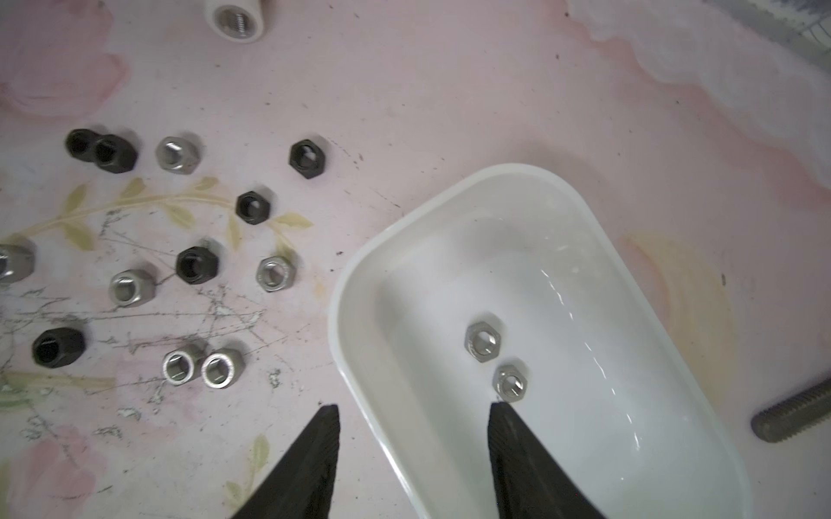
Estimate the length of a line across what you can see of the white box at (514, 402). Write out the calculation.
True span: about 16.2 cm
Opposite edges: (395, 473), (657, 318)
Span in pixels = sqrt((657 - 395)^2 + (473 - 318)^2) = 304 px
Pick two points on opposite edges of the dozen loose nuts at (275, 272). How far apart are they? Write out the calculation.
True span: about 2.9 cm
Opposite edges: (256, 279), (294, 267)
Span in pixels = sqrt((294 - 256)^2 + (279 - 267)^2) = 40 px
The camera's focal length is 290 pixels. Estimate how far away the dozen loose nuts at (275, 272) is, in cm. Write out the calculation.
Depth = focal length * true span / span in pixels = 290 * 2.9 / 40 = 21.0 cm
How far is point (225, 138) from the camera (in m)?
0.237
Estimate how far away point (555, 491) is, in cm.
6.1
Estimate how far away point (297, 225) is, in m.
0.231
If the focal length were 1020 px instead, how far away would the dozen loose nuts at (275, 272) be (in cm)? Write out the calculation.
Depth = focal length * true span / span in pixels = 1020 * 2.9 / 40 = 74.0 cm
